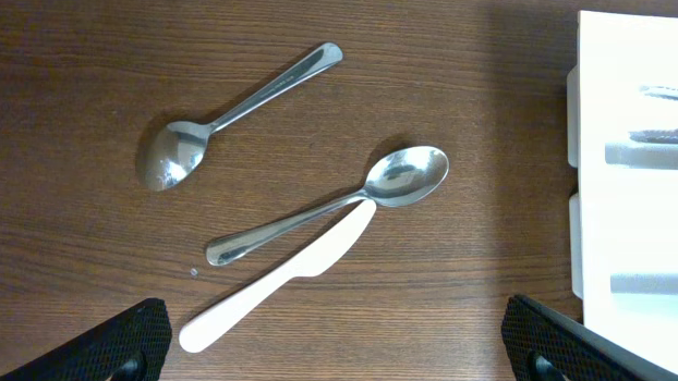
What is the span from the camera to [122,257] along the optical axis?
0.876 feet

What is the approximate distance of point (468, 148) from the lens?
28.8 cm

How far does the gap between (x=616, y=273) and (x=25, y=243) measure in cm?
46.1

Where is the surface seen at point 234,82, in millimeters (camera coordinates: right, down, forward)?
(-84, -87, 285)

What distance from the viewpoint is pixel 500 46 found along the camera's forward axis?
0.982ft

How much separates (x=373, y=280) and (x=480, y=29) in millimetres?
228

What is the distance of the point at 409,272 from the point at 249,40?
0.227m

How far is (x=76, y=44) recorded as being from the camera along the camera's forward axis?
28.3 cm

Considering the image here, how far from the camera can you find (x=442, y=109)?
0.290 metres

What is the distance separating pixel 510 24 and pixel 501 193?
0.147 meters

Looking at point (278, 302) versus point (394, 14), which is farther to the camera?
point (394, 14)

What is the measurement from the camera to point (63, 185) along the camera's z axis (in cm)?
27.1

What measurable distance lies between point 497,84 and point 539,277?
16.1 centimetres

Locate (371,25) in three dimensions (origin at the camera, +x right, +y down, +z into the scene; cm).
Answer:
(2.7, -13.8, 29.6)

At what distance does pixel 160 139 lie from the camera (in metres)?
0.272

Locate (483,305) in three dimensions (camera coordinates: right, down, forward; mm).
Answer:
(113, 90, 274)

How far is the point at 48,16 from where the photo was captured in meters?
0.284

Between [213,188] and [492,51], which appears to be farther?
[492,51]

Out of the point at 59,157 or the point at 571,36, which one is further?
the point at 571,36

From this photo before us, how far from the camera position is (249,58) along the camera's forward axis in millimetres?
288
